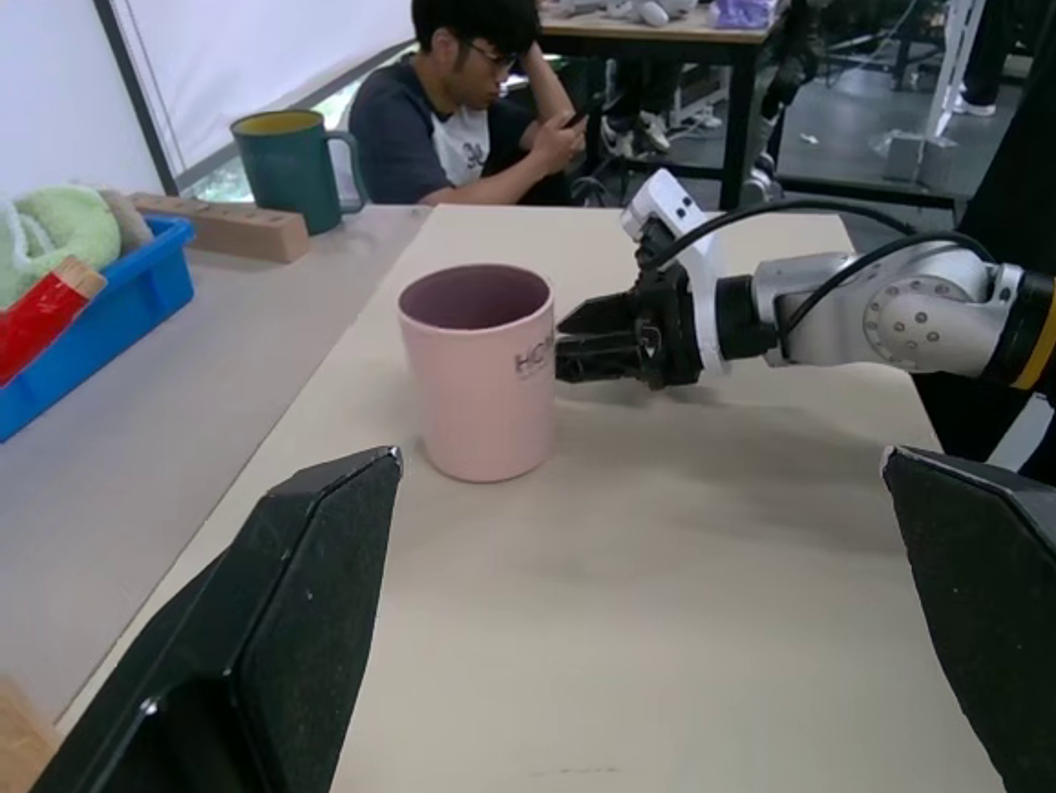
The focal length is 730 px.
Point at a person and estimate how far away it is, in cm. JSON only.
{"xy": [457, 103], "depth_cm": 129.0}
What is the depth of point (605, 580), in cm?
35.8
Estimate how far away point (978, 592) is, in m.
0.082
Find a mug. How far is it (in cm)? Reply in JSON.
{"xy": [477, 371], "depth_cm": 36.6}
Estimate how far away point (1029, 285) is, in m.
0.357
